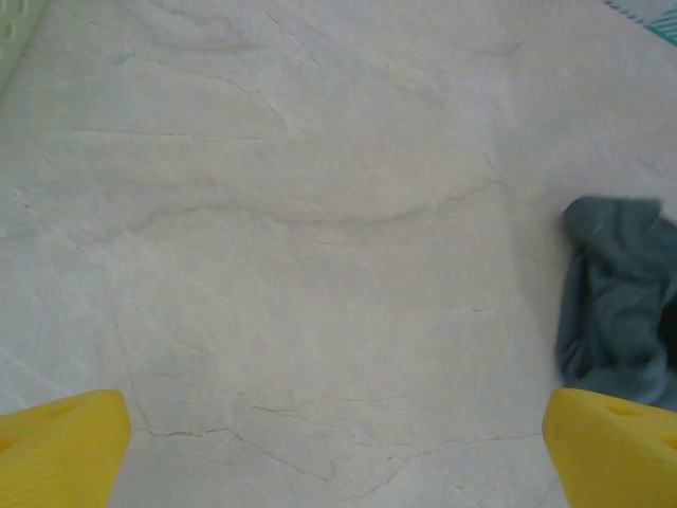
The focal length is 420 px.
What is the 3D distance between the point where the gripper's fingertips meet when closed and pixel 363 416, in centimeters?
15.0

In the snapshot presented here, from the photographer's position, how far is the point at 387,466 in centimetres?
22.8

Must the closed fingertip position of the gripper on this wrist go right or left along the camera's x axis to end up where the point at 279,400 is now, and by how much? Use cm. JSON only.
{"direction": "left", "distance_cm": 2.8}

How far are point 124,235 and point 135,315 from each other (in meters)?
0.042

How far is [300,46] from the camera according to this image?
28.4 cm

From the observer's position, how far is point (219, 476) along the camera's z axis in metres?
0.199

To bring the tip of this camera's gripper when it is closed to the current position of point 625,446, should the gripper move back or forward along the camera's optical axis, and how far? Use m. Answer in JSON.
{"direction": "back", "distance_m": 0.023}

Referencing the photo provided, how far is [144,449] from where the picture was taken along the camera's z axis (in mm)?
191

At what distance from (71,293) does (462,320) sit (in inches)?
8.82

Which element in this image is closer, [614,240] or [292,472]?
[292,472]

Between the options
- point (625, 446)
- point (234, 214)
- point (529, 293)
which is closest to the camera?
point (625, 446)

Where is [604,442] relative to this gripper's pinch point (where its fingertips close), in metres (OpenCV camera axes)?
(0.049, -0.001, -0.018)

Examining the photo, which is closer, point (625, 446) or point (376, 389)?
point (625, 446)

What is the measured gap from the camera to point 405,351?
0.250 meters

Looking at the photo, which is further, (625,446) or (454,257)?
(454,257)

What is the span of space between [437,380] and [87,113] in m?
0.251

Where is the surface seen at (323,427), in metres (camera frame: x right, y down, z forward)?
(-0.005, 0.092, 0.222)

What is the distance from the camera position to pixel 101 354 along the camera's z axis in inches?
7.70

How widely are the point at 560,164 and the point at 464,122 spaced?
0.096m

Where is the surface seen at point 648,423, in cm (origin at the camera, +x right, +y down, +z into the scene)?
(5.6, 3.0, 7.3)

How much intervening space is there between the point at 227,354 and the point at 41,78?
0.177m

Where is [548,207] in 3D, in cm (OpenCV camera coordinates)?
(17.1, -3.8, 32.7)

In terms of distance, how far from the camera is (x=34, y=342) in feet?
0.615

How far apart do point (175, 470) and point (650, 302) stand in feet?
1.008

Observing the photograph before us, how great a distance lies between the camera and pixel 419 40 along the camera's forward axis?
12.79 inches

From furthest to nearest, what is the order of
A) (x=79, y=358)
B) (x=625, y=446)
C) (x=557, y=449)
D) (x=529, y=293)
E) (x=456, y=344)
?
(x=529, y=293) → (x=456, y=344) → (x=79, y=358) → (x=557, y=449) → (x=625, y=446)

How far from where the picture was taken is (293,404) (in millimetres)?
220
